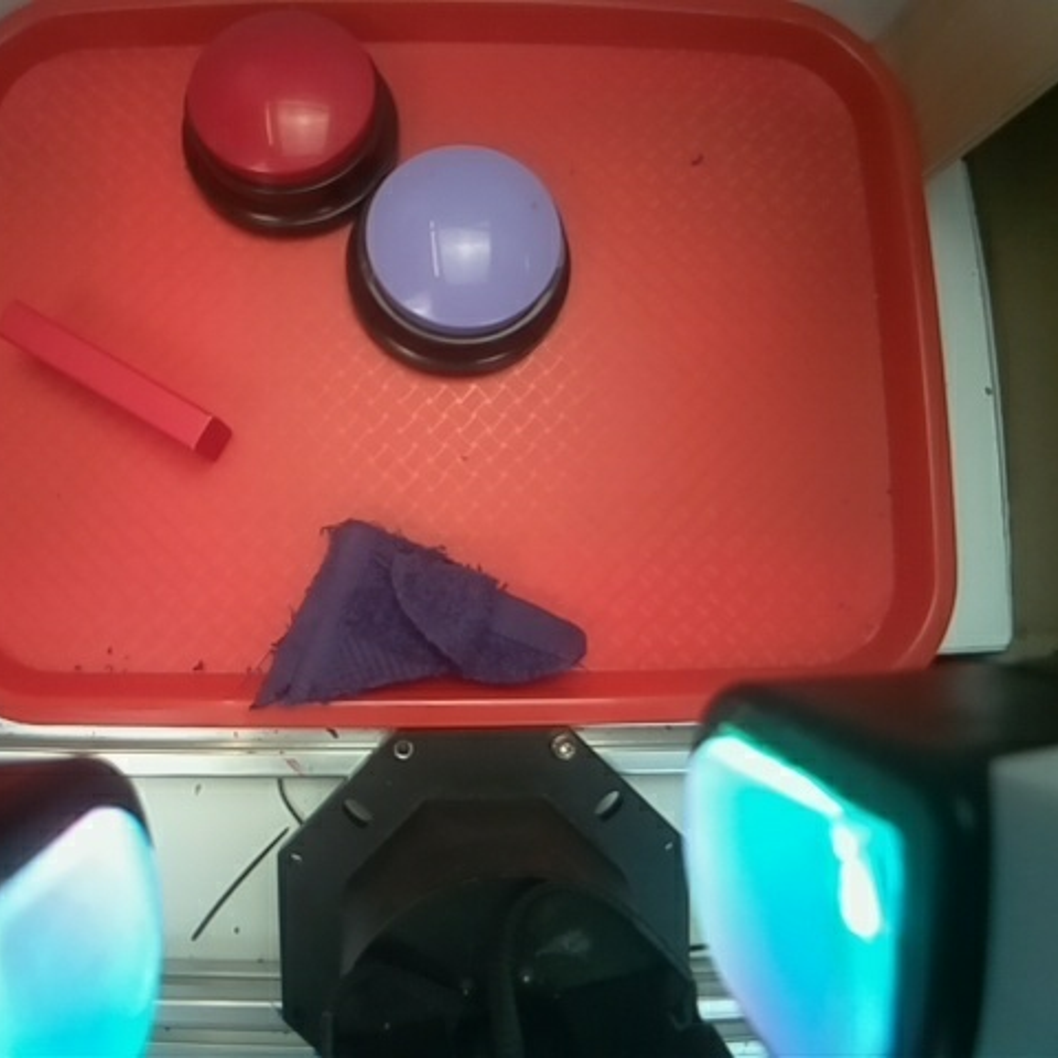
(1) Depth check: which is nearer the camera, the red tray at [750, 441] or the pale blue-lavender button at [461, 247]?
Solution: the pale blue-lavender button
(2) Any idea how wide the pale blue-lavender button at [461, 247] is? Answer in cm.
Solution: 7.5 centimetres
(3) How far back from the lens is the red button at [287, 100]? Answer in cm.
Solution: 25.7 centimetres
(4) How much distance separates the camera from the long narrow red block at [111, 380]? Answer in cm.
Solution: 25.9 centimetres
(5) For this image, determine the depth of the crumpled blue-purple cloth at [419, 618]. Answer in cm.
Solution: 26.2 centimetres
